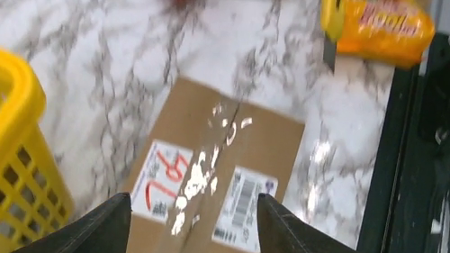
Before grasping the white label near (236, 227), does the gripper need to go left? Write 1 for yes and 0 for no.
=> 0
How far sideways must you move the gripper to be aligned with the box near (218, 150)? (in mm) Roughly is fine.
=> 17 to the right
Give the lateral move that would center the gripper on the yellow basket near (2, 197). (in mm) Roughly is fine.
=> 135 to the left
How far forward is the white label near (236, 227), measured from the fingertips along where the gripper points? (in mm) Roughly is fine.
=> 78
Ignoring left-right and up-down, how far ahead of the fingers along the approach axis is the yellow basket near (2, 197)? (in mm) Roughly is fine.
=> 52
How far to go forward till I'm level with the box near (218, 150)? (in mm) Roughly is fine.
=> 150
